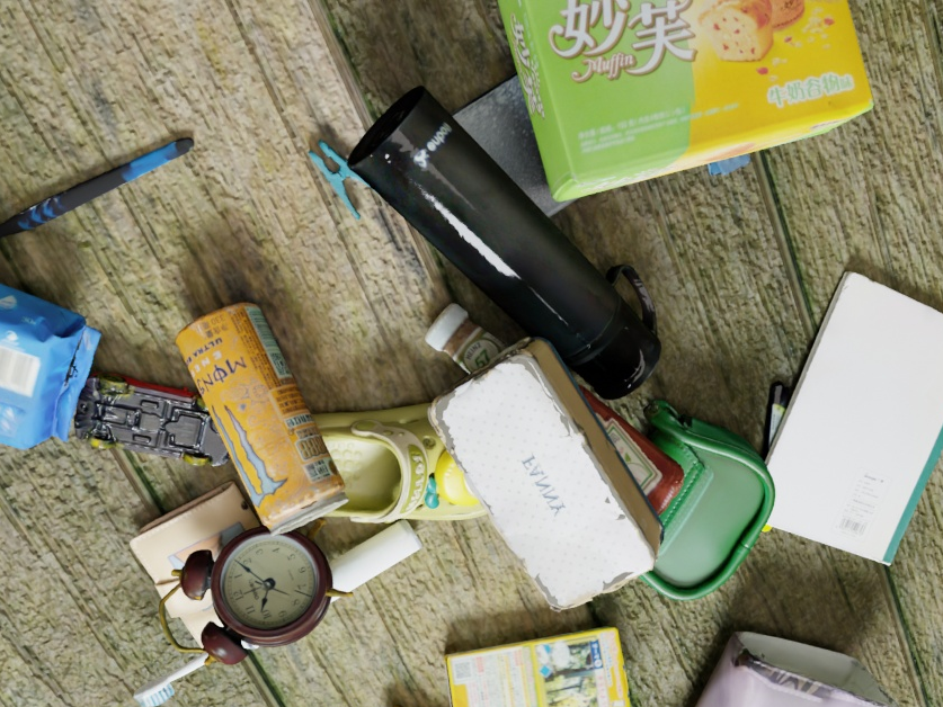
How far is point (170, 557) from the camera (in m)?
0.734
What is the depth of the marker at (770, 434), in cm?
83.1
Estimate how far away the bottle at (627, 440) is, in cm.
72.6
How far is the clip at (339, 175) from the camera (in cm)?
68.7
